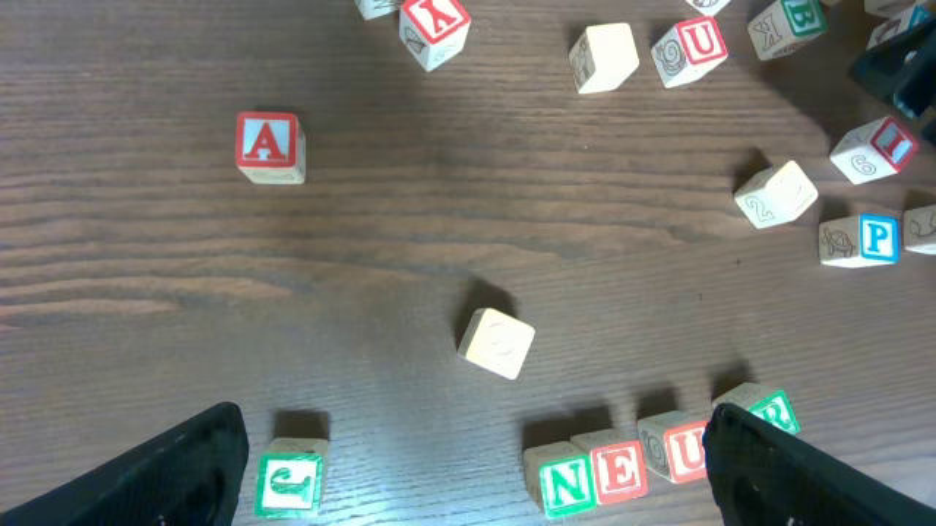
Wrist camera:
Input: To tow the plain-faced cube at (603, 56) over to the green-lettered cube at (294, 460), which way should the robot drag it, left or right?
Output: Left.
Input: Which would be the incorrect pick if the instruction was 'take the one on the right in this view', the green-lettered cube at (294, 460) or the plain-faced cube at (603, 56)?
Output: The green-lettered cube.
